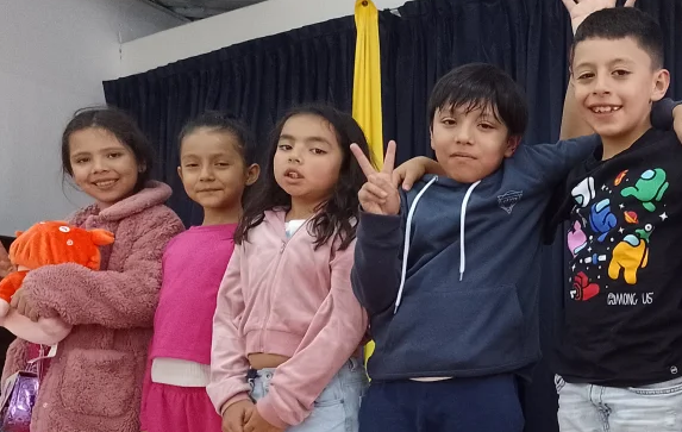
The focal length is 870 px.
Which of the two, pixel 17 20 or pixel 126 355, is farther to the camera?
pixel 17 20

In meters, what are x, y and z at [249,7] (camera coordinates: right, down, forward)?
(-0.51, -1.18, 5.09)

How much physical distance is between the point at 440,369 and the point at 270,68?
3.65 meters

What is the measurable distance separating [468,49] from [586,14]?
2413 millimetres

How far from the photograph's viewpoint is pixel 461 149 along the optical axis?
151 centimetres

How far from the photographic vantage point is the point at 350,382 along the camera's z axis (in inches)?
62.9

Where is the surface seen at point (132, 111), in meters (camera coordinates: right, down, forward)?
(-1.26, -0.63, 5.47)

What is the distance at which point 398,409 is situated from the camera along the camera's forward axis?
1.43 meters

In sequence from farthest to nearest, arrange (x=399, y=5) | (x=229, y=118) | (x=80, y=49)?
(x=80, y=49)
(x=399, y=5)
(x=229, y=118)

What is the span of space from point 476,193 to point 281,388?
1.58 ft

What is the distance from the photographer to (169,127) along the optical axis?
5.33 meters

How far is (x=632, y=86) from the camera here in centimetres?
142

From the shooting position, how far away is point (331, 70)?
4.58 metres

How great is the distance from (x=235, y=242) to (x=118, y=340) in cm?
38

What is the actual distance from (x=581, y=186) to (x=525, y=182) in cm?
10

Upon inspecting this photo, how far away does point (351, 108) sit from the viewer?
14.5 feet

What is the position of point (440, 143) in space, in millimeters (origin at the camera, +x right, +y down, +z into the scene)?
(177, -128, 1535)

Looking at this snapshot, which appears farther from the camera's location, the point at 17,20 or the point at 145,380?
the point at 17,20

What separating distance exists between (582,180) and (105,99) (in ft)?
14.9

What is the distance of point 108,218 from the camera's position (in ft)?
6.61

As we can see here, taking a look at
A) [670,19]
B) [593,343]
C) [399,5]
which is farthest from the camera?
[399,5]

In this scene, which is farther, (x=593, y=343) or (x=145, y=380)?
(x=145, y=380)

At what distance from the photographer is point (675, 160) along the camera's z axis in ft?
4.51
